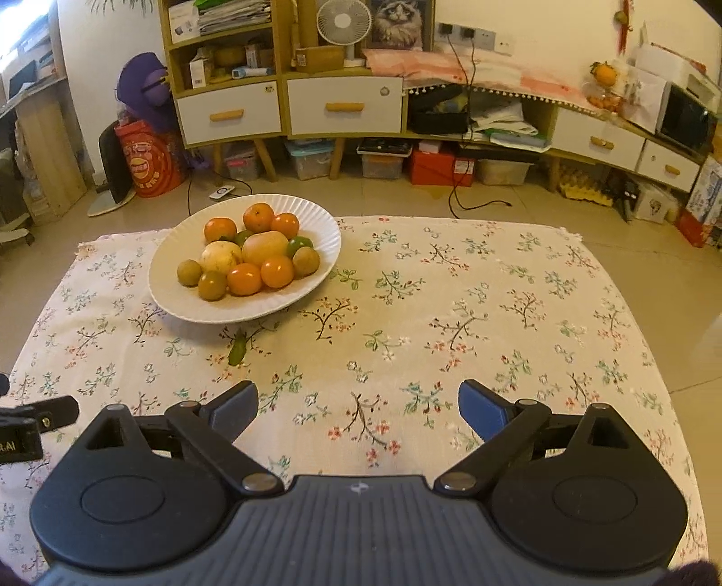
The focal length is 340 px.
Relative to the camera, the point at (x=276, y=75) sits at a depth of 85 centimetres.
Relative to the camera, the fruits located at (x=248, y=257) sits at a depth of 33 centimetres.
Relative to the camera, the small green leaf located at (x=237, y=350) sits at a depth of 30 centimetres.
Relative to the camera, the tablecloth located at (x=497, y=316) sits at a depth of 31 centimetres.
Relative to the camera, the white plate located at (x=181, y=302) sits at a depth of 29 centimetres.
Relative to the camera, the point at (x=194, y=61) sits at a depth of 79 centimetres.
